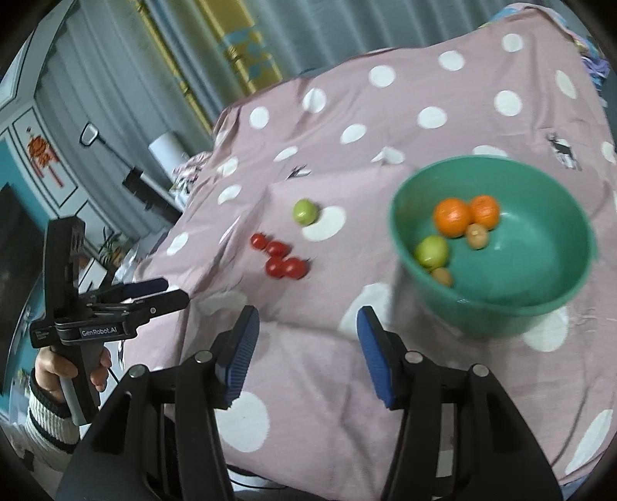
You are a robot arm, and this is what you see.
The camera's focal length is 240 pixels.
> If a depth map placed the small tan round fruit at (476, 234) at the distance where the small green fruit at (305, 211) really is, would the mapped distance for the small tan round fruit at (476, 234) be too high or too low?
too high
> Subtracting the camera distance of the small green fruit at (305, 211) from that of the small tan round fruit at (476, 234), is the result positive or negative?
negative
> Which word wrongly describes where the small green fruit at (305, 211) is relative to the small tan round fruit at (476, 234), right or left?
right
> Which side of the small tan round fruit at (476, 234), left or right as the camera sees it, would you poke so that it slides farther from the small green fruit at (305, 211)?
left
